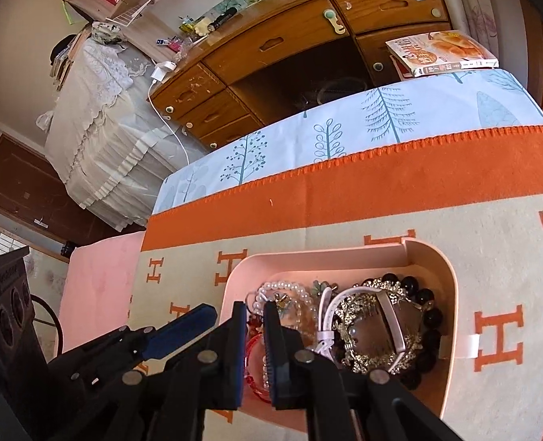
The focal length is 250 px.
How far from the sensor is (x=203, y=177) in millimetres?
402

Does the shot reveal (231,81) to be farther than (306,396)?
Yes

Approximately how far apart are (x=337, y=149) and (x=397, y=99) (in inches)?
4.28

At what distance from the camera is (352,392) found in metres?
0.061

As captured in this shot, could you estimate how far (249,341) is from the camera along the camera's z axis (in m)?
0.207

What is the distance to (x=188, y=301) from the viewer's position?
291 millimetres

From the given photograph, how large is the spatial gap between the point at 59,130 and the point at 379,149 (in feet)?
6.585

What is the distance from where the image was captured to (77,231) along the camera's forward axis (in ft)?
8.116

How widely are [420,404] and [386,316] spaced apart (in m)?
0.085

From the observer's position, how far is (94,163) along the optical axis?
4.009ft

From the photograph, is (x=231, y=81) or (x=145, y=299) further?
(x=231, y=81)

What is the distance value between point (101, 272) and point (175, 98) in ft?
2.702

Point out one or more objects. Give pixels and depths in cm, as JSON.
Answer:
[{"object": "pink tray", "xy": [448, 277], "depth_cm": 11.5}, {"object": "white-strapped watch", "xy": [389, 317], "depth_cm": 12.7}, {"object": "pink cover", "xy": [100, 281], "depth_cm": 85.0}]

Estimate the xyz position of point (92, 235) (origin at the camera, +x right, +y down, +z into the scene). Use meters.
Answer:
(-2.387, 0.144, 2.633)

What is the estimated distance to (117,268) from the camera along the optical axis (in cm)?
77.7

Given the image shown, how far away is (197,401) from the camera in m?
0.053

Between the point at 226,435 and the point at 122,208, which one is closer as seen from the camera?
the point at 226,435

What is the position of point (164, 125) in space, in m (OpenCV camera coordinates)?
(-0.525, -0.488, 1.081)
